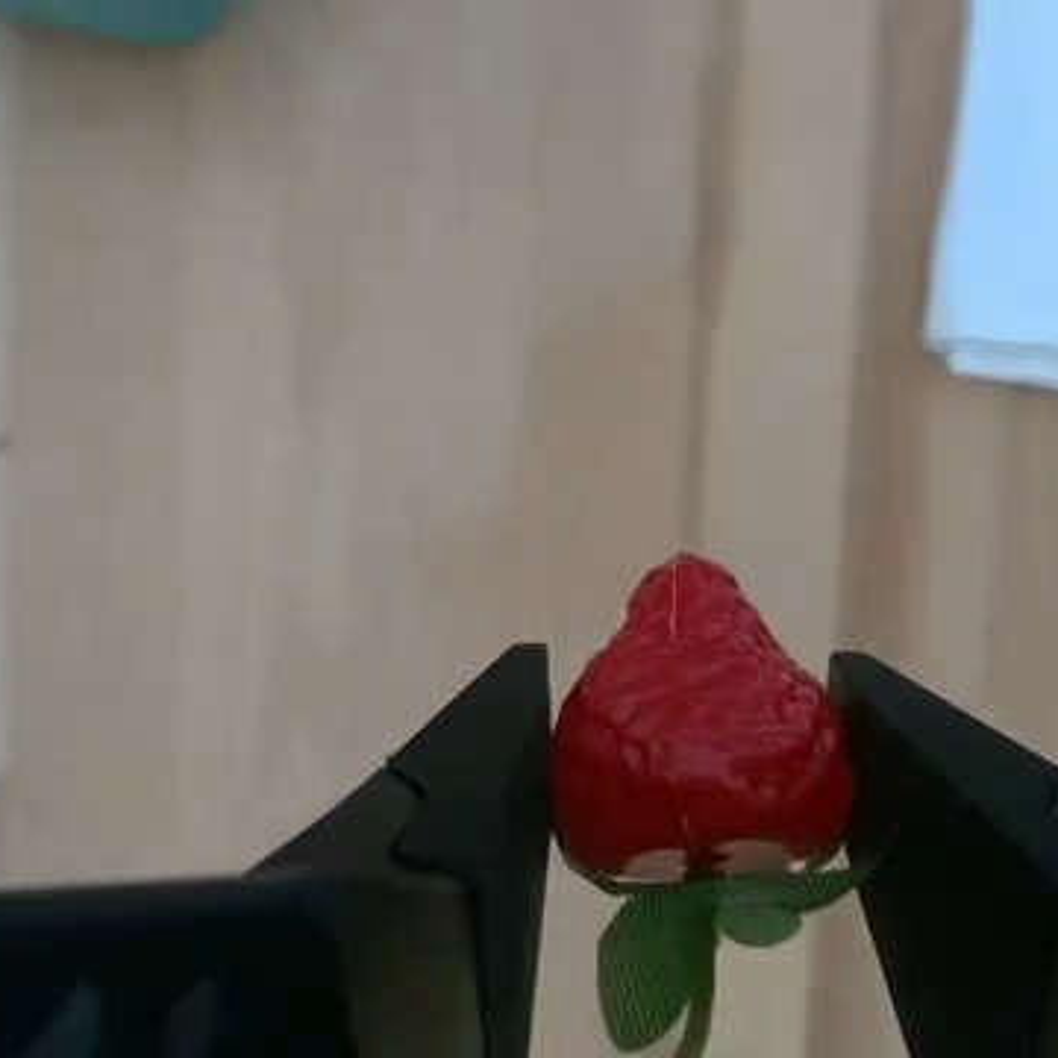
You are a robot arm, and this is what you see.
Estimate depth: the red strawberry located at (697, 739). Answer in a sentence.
It's roughly 3.4 in from the lens.
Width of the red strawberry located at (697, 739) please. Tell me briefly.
The red strawberry located at (697, 739): about 1.0 in.
